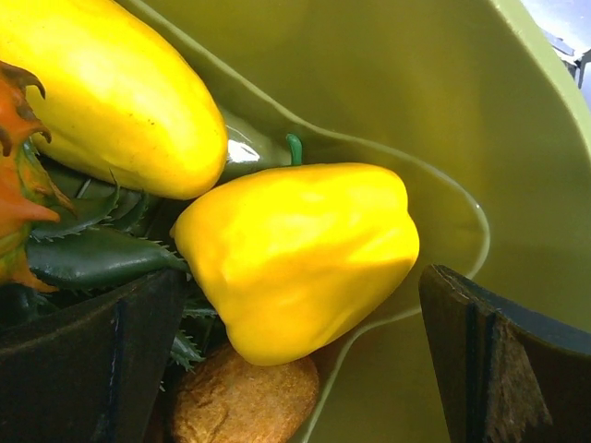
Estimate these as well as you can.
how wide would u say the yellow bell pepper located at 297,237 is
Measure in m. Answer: 0.081
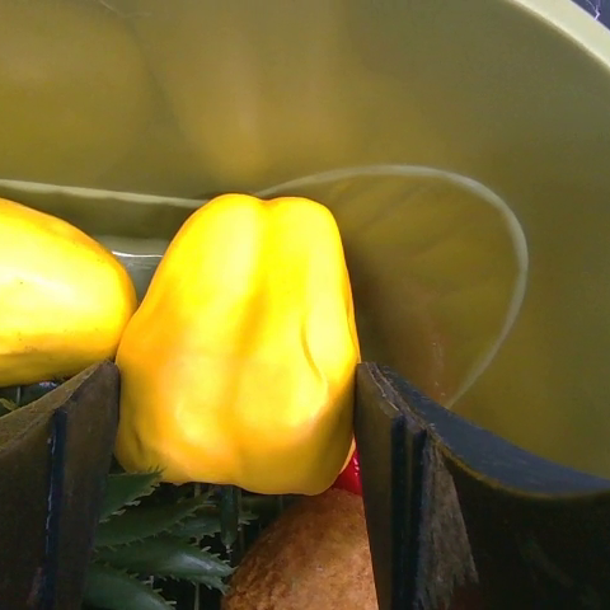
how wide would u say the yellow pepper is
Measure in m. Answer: 0.062
